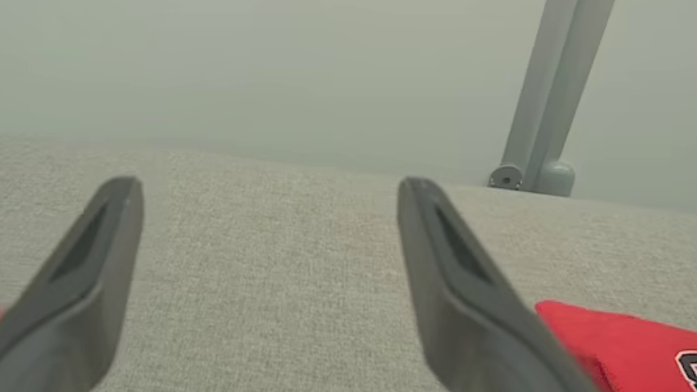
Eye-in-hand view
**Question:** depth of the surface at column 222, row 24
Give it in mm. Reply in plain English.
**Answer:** Around 685mm.

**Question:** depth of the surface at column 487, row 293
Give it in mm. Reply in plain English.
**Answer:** Around 85mm.

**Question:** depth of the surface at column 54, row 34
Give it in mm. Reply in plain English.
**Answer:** Around 688mm.

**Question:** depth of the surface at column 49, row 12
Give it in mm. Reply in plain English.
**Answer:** Around 674mm.

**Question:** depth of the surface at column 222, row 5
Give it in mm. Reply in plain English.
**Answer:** Around 674mm.

